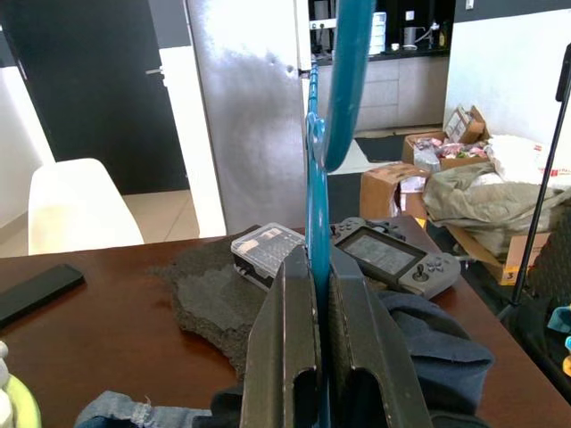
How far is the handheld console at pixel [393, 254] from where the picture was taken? The handheld console at pixel [393, 254] sits about 50.6cm away.
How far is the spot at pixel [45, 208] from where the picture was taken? Its depth is about 109.9cm.
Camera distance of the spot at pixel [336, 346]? Roughly 7.2cm from the viewpoint.
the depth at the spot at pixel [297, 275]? I'd estimate 8.5cm.
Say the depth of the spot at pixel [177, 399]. Looks like 37.1cm.
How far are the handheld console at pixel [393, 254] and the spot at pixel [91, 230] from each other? Looks like 99.0cm.
